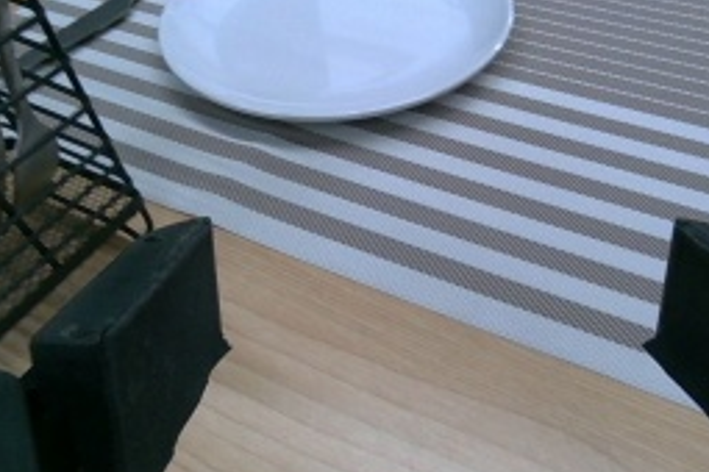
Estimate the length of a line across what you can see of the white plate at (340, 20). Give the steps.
True size: about 19.7 cm
Edges: (159, 36), (511, 9)
Size in the image = sqrt((511 - 159)^2 + (36 - 9)^2) = 353 px
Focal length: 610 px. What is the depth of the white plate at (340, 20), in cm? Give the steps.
Depth = focal length * true size / size in the image = 610 * 19.7 / 353 = 34.0 cm
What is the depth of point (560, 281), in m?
0.240
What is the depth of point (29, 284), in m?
0.249
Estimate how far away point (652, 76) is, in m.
0.322
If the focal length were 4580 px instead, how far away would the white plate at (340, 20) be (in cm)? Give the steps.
Depth = focal length * true size / size in the image = 4580 * 19.7 / 353 = 255.6 cm
